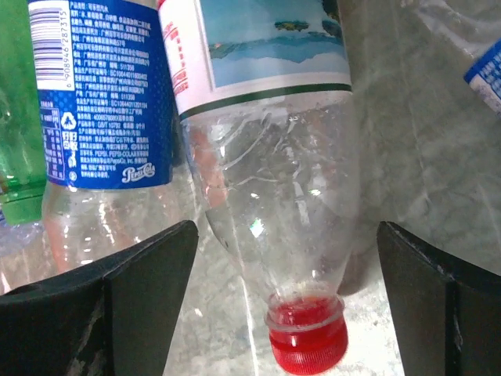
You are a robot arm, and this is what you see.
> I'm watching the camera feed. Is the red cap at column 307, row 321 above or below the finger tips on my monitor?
below
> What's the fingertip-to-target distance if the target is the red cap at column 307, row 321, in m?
about 0.040 m
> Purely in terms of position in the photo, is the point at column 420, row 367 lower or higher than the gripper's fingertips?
lower
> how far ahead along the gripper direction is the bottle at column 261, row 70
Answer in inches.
about 0.5 in
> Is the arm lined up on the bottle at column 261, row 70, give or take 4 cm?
no
